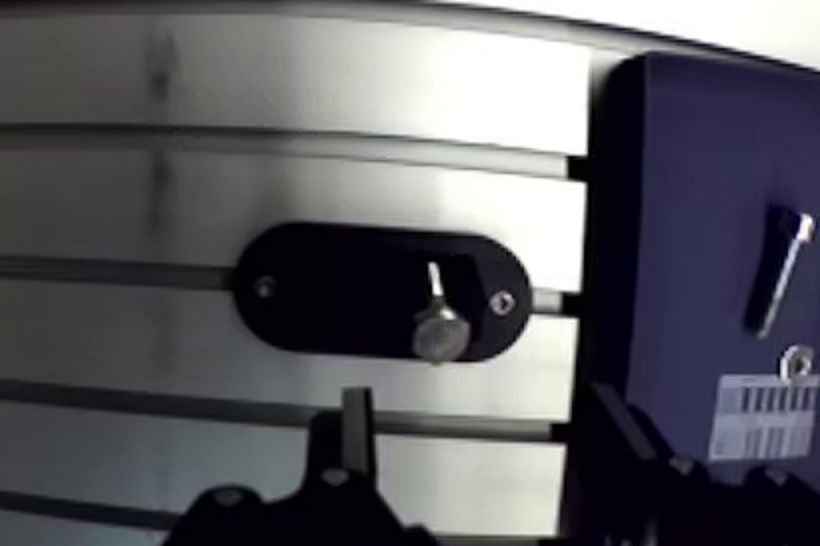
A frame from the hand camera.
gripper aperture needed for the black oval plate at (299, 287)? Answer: 0.045 m
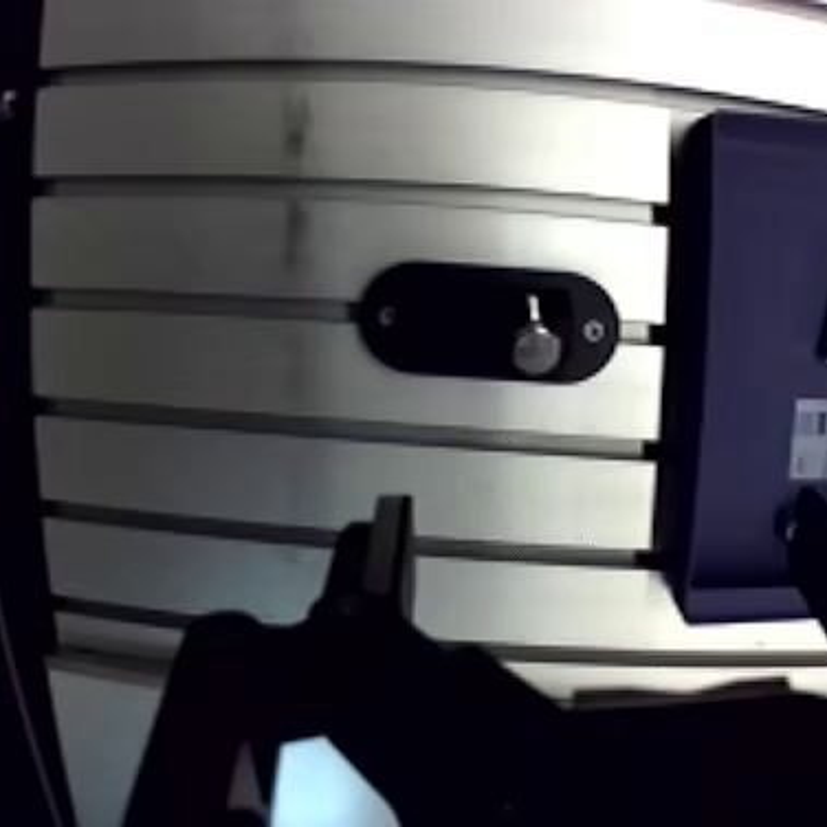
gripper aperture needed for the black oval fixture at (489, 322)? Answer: 0.044 m
